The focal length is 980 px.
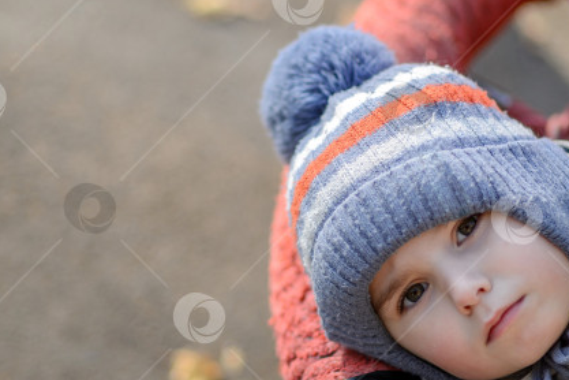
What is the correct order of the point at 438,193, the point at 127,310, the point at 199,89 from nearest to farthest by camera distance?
the point at 438,193
the point at 127,310
the point at 199,89

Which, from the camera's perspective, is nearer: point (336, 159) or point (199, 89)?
point (336, 159)

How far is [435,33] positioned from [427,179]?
0.76 m

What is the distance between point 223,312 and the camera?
114 inches

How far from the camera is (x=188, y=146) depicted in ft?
10.7

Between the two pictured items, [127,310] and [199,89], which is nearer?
[127,310]

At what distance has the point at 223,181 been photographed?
10.5 feet

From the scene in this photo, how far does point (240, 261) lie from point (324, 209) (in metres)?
1.29

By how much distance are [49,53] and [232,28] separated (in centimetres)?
66

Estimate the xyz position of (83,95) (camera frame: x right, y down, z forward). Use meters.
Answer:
(-0.67, -0.32, 3.30)

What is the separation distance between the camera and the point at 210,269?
3.00m

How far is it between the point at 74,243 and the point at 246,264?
1.74ft

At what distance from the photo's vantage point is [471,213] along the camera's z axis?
5.53 ft

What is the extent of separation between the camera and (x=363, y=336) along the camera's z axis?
5.95 ft

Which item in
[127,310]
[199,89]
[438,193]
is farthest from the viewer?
[199,89]

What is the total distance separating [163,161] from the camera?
3.21m

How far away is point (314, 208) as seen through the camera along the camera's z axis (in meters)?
1.78

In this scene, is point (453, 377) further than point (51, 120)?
No

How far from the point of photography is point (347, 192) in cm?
173

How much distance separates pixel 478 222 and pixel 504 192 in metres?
0.07

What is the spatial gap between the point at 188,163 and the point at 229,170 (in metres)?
0.14

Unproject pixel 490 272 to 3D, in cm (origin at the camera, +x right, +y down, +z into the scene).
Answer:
(35, 14, 165)

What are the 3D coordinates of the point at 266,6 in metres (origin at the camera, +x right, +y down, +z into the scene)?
(-0.07, -0.68, 3.64)
